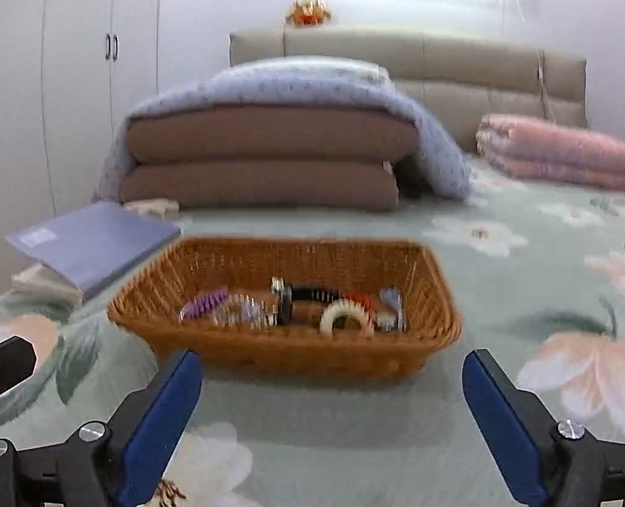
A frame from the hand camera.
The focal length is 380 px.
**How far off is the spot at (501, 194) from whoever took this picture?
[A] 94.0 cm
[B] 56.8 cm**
[A]

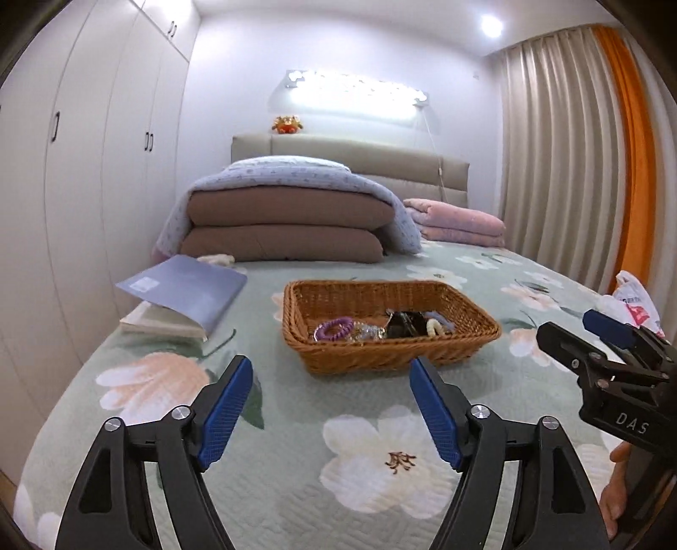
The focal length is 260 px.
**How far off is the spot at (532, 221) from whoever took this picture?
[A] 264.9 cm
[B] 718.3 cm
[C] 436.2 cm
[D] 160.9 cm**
[D]

